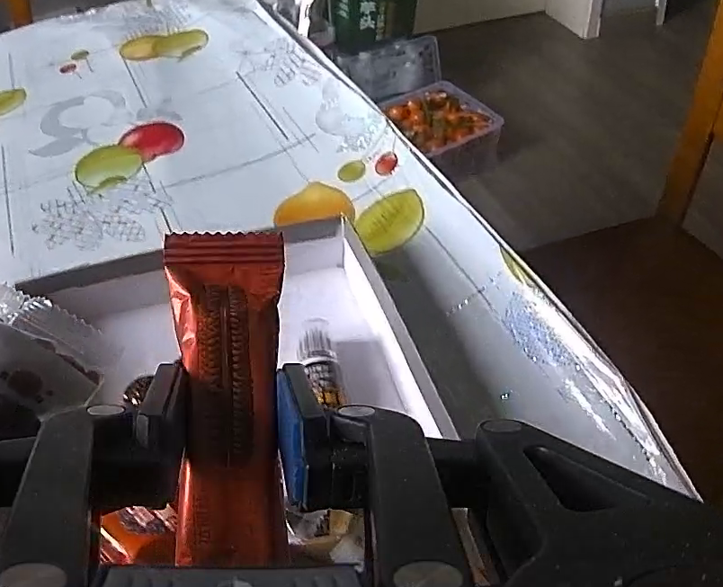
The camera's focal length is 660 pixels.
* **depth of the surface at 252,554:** 0.130m.
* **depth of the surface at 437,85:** 1.726m.
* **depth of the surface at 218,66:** 0.561m.
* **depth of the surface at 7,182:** 0.455m.
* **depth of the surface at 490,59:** 2.059m.
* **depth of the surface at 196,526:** 0.130m.
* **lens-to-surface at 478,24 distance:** 2.230m.
